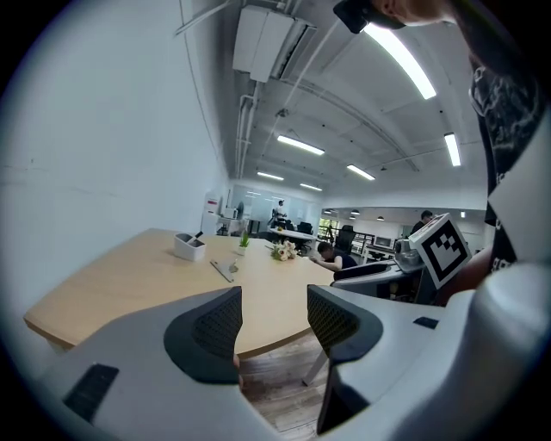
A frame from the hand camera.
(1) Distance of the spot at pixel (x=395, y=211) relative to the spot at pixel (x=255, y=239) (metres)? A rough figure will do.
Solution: 6.0
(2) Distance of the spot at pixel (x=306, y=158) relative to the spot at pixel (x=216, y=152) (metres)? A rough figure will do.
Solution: 3.7
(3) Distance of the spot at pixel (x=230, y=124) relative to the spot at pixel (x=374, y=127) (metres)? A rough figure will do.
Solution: 3.7
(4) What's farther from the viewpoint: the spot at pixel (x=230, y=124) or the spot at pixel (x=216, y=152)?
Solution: spot at pixel (x=230, y=124)
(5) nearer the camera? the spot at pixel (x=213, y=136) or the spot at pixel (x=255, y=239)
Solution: spot at pixel (x=255, y=239)
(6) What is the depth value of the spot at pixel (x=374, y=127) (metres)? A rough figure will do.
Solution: 2.1
